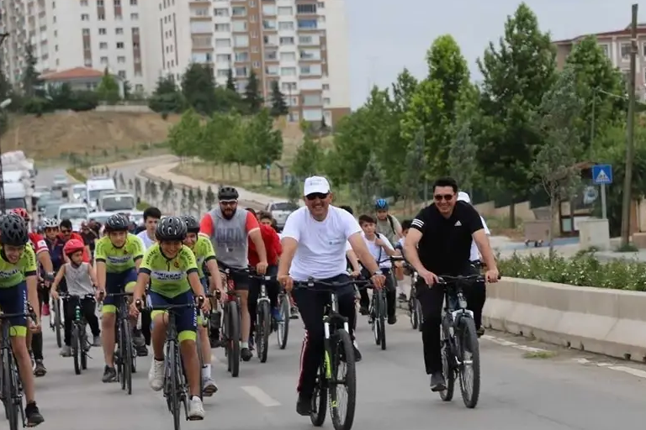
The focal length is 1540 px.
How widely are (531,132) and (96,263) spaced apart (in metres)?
50.3

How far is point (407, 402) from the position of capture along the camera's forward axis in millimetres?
13493

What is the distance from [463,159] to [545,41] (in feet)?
36.6

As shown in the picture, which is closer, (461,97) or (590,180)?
(590,180)

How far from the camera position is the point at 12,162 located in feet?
256

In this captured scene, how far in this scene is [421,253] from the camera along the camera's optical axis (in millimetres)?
12667

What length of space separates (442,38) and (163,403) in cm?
6259

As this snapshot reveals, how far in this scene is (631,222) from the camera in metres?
58.4

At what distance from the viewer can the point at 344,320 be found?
11.3 metres

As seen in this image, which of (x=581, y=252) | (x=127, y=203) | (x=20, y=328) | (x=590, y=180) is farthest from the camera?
(x=127, y=203)

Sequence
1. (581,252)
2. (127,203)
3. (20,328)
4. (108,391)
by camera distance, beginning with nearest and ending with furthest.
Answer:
(20,328) → (108,391) → (581,252) → (127,203)

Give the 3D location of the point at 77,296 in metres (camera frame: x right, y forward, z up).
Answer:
(-3.01, 18.89, -1.01)

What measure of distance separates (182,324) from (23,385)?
159 centimetres

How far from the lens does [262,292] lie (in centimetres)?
1836

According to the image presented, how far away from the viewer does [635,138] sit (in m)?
62.9

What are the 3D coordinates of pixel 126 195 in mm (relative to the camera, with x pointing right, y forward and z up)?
(-9245, 72498, 929)

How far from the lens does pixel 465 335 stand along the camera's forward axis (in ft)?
40.2

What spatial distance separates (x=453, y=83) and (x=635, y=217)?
1853cm

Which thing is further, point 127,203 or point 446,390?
point 127,203

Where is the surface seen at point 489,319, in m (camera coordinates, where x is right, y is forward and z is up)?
(2.43, 22.37, -1.52)

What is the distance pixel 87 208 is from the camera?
220 ft

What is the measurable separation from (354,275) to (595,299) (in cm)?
462

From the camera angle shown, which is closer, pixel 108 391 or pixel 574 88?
pixel 108 391
